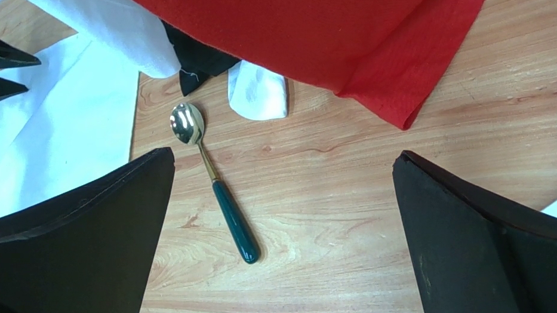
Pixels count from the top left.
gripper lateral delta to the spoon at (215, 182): left 2.6in
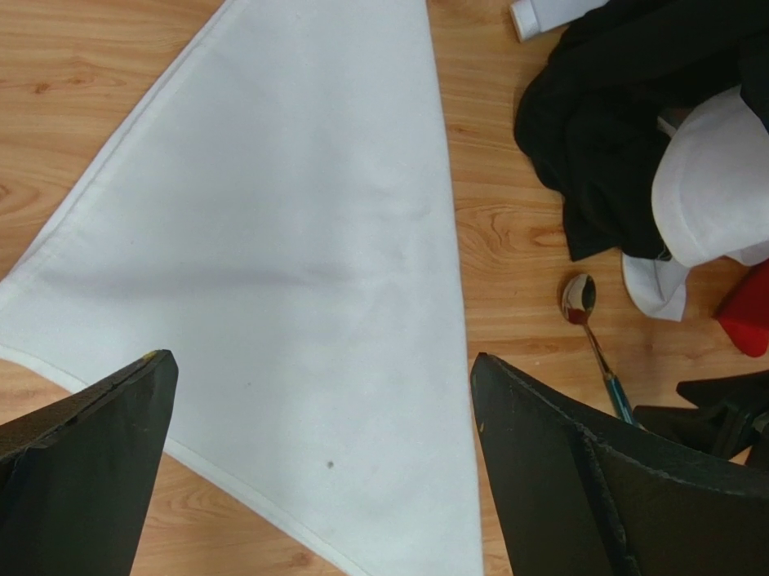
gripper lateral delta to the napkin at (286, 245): left 1.1in
